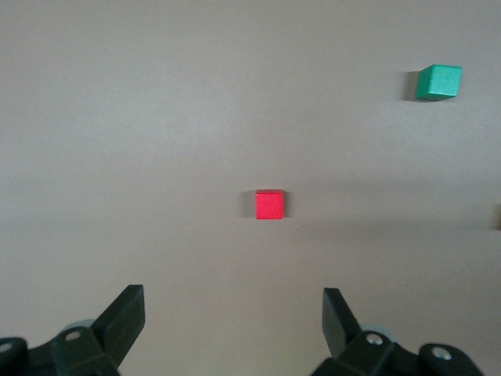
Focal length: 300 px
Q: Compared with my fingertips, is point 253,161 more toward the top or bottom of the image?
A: Top
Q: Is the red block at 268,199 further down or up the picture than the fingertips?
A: Up
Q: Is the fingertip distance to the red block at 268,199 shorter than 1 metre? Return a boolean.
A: True
